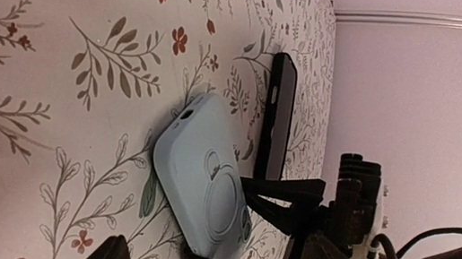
[request] From the wrist camera's view, on which side of the gripper, right or left, could another object sit without sharing the phone at column 271, row 151's side?
[reply] left
[request] Which gripper side, left or right, should face the phone at column 271, row 151 for a sideways push, as the camera sees it?
[reply] right
